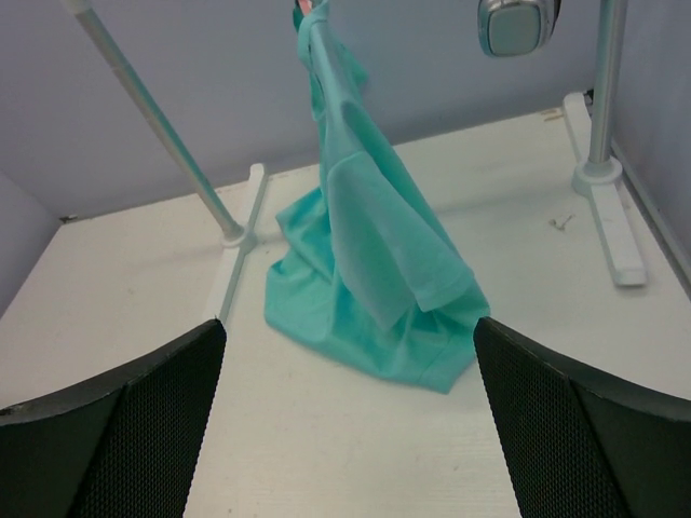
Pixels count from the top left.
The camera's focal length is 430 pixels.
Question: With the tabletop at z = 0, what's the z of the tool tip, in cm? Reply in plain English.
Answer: The fingertips are 34.3 centimetres off the tabletop.

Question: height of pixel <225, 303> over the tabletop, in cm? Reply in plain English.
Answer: Measured up from the tabletop, pixel <225, 303> is at 1.5 centimetres.

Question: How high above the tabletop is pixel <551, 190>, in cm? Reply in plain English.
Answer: Pixel <551, 190> is 0.0 centimetres above the tabletop.

